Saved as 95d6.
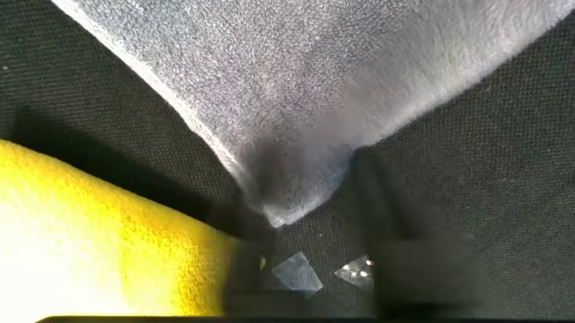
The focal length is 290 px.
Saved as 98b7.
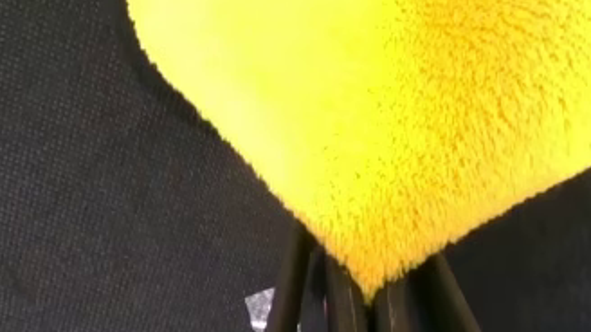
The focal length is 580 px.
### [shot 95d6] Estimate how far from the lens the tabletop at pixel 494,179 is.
The camera is separated from the tabletop at pixel 494,179 by 13.8 centimeters.

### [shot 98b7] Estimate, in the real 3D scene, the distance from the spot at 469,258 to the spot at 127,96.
Straight-line distance, the spot at 469,258 to the spot at 127,96: 12.4 centimeters.

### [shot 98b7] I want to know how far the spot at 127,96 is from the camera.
The depth of the spot at 127,96 is 17.9 centimeters.

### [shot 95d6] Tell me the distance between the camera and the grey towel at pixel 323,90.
The grey towel at pixel 323,90 lies at roughly 11.8 centimeters from the camera.

